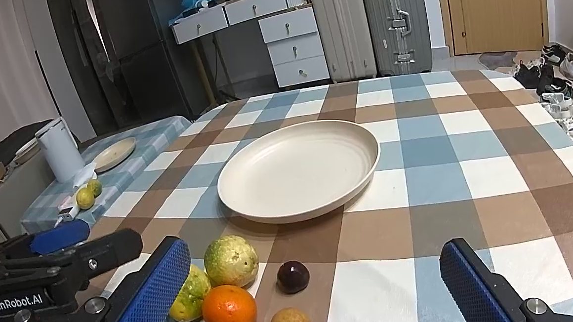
direction to move the dark plum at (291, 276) to reach the beige plate at (118, 151), left or right: left
The depth of the white kettle relative to the dark plum, from the camera's perspective: farther.
Vertical direction in the photo, the dark plum to the white kettle: up.
toward the dark plum, the camera-relative depth direction for the beige plate at (118, 151): closer
Which way the dark plum moves to reach the white kettle, left or right in the image: left.
Considering only the image's vertical axis, the way the beige plate at (118, 151) lies from the dark plum is up.
